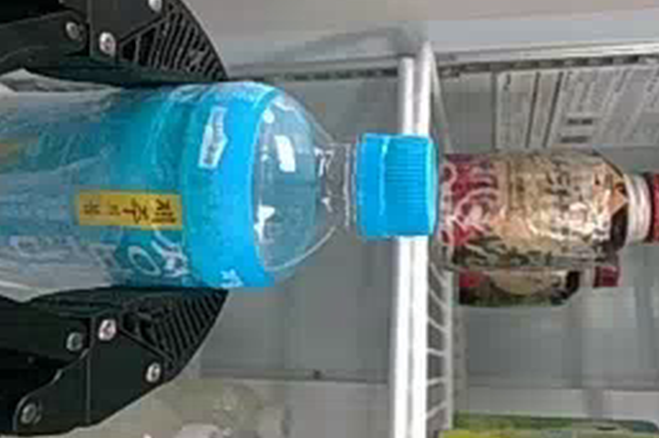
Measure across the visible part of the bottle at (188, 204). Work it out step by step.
Real span: about 5.6 cm
Endpoints: (184, 87), (191, 284)
Apparent span = sqrt((191 - 184)^2 + (284 - 87)^2) = 197 px
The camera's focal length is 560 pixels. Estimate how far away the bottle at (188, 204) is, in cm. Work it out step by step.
Depth = focal length * real span / apparent span = 560 * 5.6 / 197 = 15.9 cm
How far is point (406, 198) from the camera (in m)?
0.162
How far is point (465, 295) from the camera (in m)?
0.439
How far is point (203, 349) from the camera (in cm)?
62.1
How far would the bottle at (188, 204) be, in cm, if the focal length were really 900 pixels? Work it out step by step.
Depth = focal length * real span / apparent span = 900 * 5.6 / 197 = 25.6 cm
